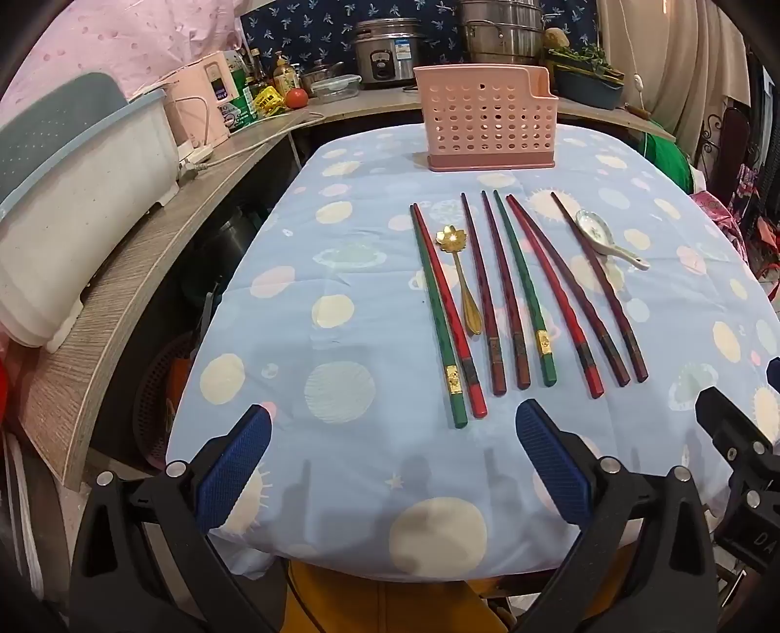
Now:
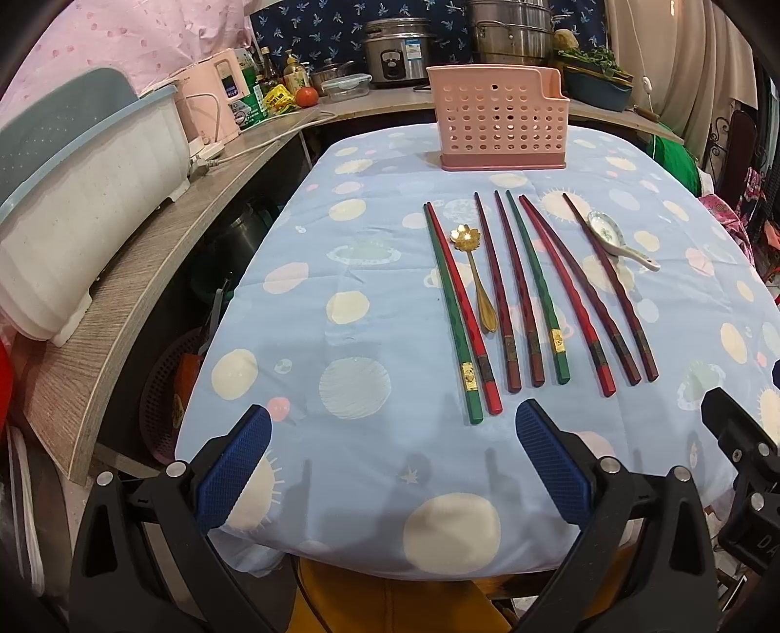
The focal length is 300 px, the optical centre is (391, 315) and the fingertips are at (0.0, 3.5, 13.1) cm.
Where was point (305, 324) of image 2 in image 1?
[291, 328]
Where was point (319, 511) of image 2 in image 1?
[316, 512]
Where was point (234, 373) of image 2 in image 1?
[222, 378]
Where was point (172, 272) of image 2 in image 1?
[161, 277]
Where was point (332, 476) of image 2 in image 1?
[322, 480]
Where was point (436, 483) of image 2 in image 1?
[432, 484]
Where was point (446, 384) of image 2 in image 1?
[432, 388]
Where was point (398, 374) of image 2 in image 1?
[383, 378]
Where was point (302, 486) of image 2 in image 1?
[301, 486]
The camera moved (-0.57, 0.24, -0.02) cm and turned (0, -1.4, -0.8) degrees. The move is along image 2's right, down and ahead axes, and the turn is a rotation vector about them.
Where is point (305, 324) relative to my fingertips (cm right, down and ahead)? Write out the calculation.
In image 1: (291, 328)
Lens distortion: small
With the camera's turn undone = (291, 328) rotated by (0, 1.4, 0.8) degrees = (299, 327)
Parallax in x = 299 − 305 = -6 px, too small to triangulate
Depth by eye ≈ 23.5 cm
Right of the camera ≈ -6.9 cm
Down from the camera ≈ 0.7 cm
Offset = (right, down, depth) − fingertips = (-6.9, 0.7, 23.5) − (0.0, 3.5, 13.1) = (-6.9, -2.8, 10.4) cm
If I closed now, would that point be between the fingertips? no
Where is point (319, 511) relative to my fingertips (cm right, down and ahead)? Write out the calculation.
In image 1: (316, 512)
Lens distortion: too large to triangulate
Depth by eye ≈ 14.3 cm
Right of the camera ≈ -4.2 cm
Down from the camera ≈ 11.3 cm
Offset = (right, down, depth) − fingertips = (-4.2, 11.3, 14.3) − (0.0, 3.5, 13.1) = (-4.2, 7.8, 1.2) cm
If I closed now, would that point be between the fingertips? no
